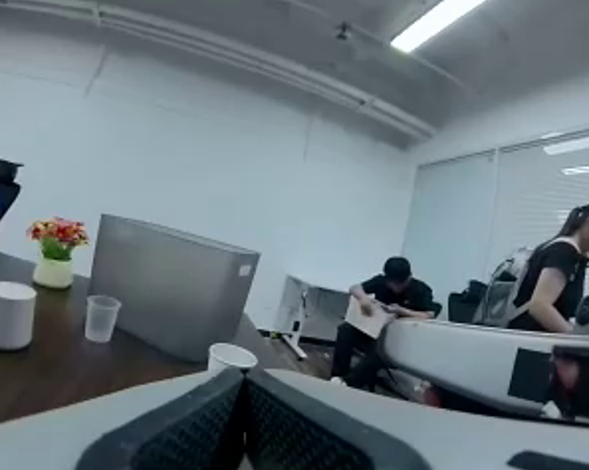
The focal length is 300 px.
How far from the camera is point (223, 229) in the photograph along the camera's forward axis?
3.011 metres

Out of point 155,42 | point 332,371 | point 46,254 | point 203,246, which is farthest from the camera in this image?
point 155,42

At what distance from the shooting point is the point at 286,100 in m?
3.252

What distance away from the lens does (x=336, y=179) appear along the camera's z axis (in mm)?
3461

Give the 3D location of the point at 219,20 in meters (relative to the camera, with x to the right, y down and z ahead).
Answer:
(-0.735, -2.323, 2.716)

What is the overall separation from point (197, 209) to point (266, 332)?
1552 millimetres

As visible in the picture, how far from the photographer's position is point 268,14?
2880mm

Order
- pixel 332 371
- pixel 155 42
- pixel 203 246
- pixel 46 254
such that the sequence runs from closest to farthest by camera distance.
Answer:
pixel 203 246 → pixel 46 254 → pixel 332 371 → pixel 155 42

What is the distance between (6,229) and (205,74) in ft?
8.767

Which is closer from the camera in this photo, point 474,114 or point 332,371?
point 332,371

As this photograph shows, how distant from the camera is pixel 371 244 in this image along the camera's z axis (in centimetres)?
362.3

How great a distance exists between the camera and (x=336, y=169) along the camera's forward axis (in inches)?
136.34

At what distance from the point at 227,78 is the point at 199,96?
38.8 centimetres

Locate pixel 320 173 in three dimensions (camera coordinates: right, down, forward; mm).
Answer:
(302, -698, 3388)

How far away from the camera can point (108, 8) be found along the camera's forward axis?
6.375 feet

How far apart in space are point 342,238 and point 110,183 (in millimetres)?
2593

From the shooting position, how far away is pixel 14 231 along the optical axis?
2175 millimetres

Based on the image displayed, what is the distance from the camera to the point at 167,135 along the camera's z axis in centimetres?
276.3

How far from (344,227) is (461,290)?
1414 millimetres

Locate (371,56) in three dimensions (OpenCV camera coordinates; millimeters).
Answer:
(984, -2108, 3267)

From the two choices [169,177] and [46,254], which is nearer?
[46,254]

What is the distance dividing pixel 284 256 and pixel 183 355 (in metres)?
2.743

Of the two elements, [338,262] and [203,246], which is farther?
[338,262]
